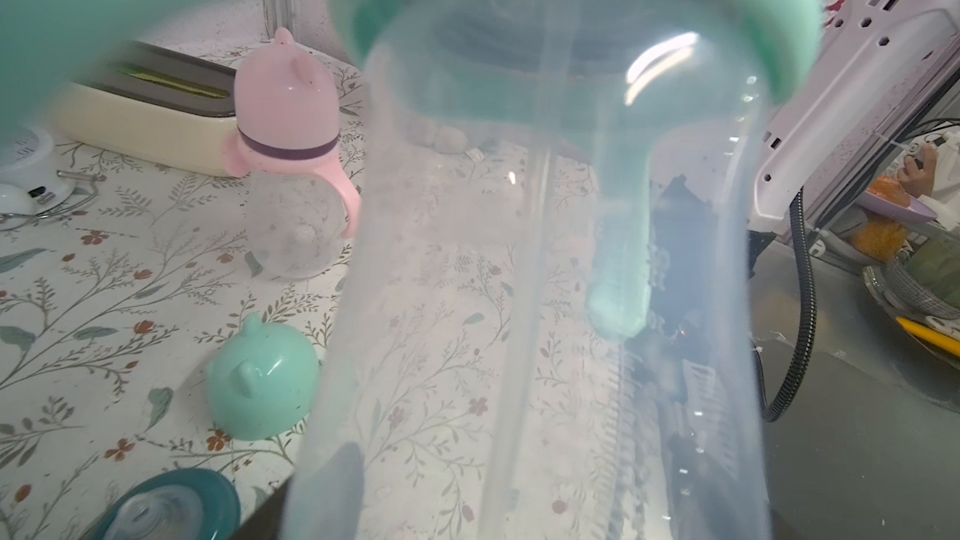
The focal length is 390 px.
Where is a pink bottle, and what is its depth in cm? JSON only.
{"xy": [304, 200], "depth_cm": 31.5}
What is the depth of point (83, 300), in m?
0.292
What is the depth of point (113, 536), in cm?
19.5
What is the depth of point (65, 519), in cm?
20.8
